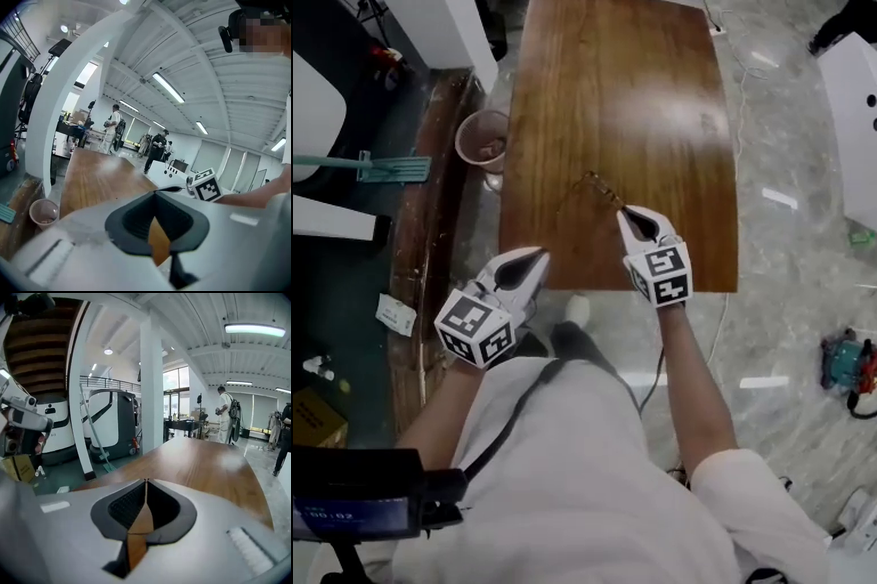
- Range to the table at <97, 177> (metres)? No need to be exact.
- 0.5 meters
- Which has the larger depth value, pixel <189, 131> or pixel <126, 82>?
- Pixel <189, 131>
- Say how much deeper pixel <94, 79> sits than pixel <215, 107>. Report lengths in metres. No need to be exact.
- 1.8 meters
- Pixel <93, 91>: more than 10 meters from the lens or not? Reply YES or NO.
- NO
